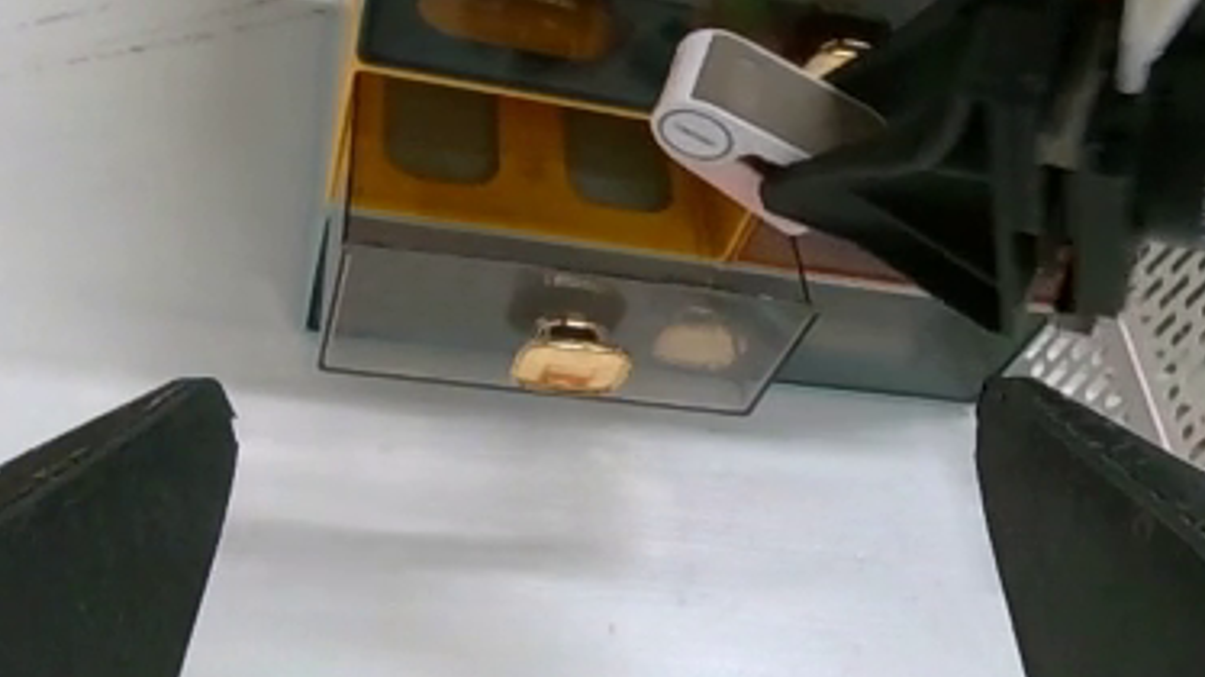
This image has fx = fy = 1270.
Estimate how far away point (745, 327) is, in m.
0.550
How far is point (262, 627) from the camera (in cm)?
44.5
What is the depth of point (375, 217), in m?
0.476
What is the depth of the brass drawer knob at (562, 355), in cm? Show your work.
True size: about 3.8 cm
Edges: (518, 351), (633, 363)
Size in the image = sqrt((633 - 518)^2 + (363 - 351)^2) = 116 px
Depth = focal length * true size / size in the image = 1270 * 3.8 / 116 = 41.6 cm
